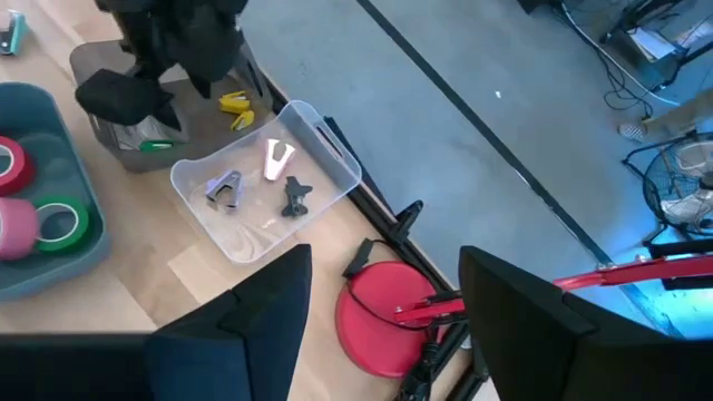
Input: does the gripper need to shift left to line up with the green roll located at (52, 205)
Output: yes
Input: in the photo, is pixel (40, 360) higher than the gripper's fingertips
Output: No.
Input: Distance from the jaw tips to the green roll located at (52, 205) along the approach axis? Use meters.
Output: 0.264 meters from the fingertips.
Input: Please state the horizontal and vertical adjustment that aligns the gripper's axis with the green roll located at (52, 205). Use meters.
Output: To line the gripper up with the green roll located at (52, 205) in its own frame, it should move 0.337 meters to the left and 0.086 meters down.
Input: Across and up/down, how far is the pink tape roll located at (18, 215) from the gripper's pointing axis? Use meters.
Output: Shift 0.340 meters to the left and 0.082 meters down.
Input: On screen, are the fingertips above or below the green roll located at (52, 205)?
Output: The fingertips appear below the green roll located at (52, 205) in the picture.
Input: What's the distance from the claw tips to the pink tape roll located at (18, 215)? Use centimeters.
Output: Estimated at 41.7 centimeters.
